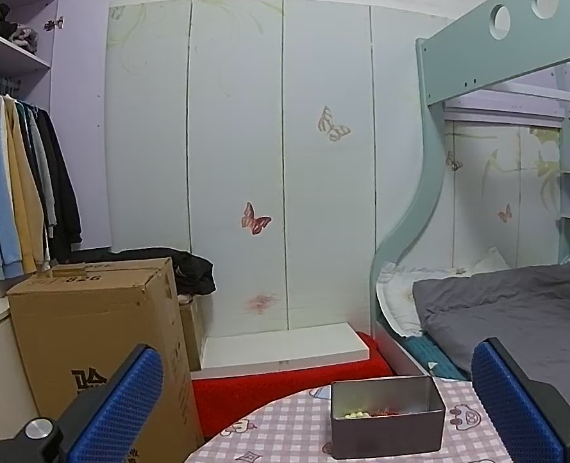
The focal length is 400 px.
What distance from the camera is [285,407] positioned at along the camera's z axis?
1.870ft

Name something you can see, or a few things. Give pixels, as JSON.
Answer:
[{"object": "gray tin", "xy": [387, 417]}]

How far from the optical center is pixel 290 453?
457 mm

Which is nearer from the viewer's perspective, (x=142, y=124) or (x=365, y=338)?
(x=142, y=124)

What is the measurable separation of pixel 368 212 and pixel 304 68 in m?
0.68

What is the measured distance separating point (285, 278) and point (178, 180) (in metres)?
0.60

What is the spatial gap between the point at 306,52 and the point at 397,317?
1163mm

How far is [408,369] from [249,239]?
0.81 meters

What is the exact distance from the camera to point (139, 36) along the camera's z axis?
146.9 cm

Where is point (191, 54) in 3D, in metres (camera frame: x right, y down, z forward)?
(-0.401, -0.733, 1.510)

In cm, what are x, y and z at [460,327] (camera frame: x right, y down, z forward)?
(59.1, 32.8, 122.9)

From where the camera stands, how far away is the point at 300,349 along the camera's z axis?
4.891 feet

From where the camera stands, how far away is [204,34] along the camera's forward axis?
1.50 metres

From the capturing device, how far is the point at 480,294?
1.41 m

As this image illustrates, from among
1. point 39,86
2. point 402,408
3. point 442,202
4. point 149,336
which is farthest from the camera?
point 442,202

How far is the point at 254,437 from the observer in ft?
1.62

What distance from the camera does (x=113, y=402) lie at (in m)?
0.09

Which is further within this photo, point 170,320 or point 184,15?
point 184,15
